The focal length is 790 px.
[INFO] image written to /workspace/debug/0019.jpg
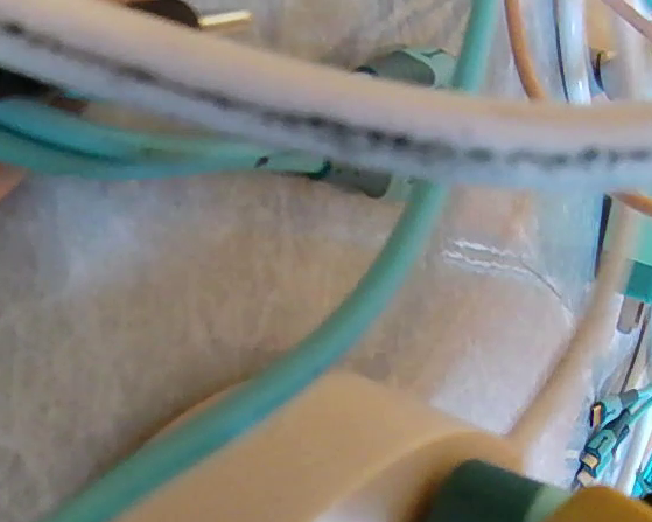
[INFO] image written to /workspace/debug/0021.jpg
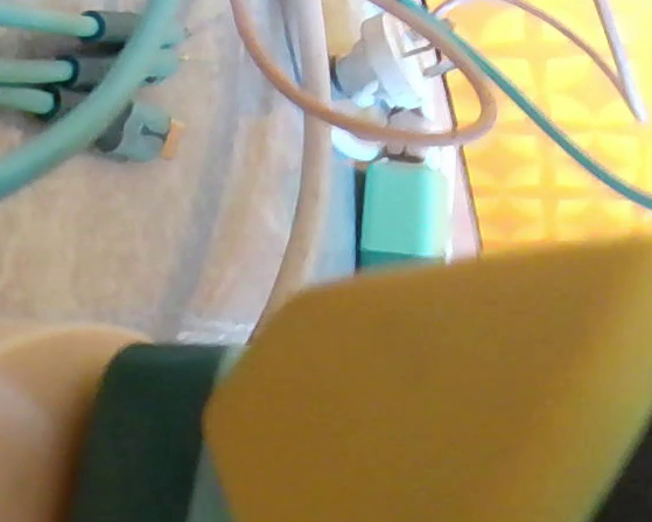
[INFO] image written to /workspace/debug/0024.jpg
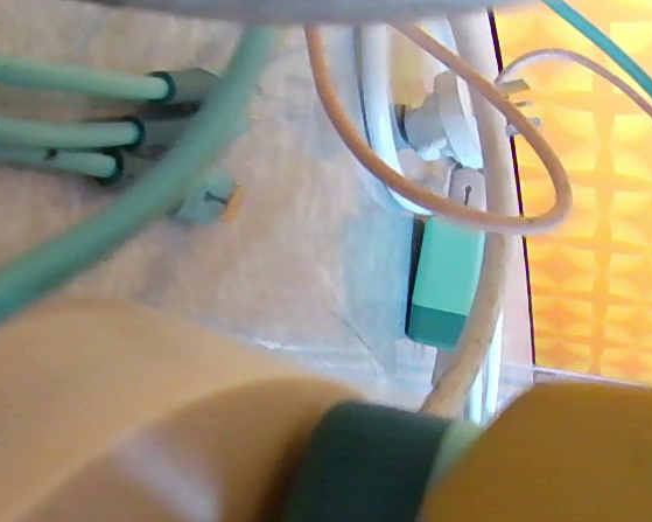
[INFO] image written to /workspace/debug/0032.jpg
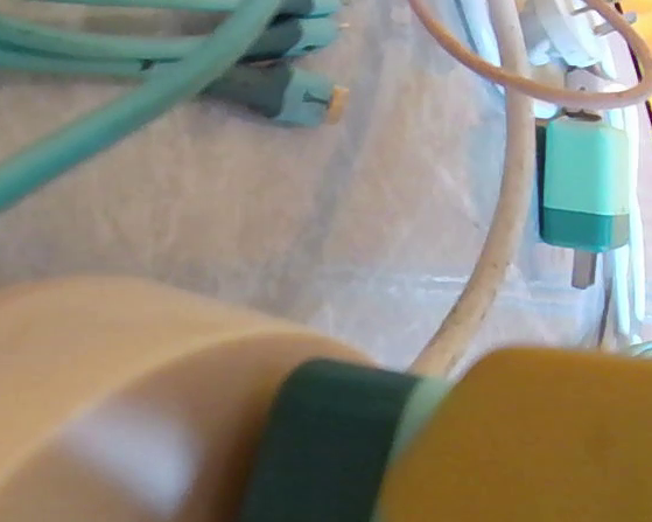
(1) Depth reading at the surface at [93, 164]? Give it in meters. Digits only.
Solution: 0.11
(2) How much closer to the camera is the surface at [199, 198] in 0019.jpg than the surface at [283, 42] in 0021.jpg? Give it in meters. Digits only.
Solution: 0.11
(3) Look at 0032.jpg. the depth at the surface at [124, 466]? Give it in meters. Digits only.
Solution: 0.06
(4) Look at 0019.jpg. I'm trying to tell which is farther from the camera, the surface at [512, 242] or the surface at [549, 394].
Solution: surface at [549, 394]
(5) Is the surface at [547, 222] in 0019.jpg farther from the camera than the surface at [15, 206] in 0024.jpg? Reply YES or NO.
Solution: YES
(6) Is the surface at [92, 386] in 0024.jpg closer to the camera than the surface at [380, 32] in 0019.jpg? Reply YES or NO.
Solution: YES
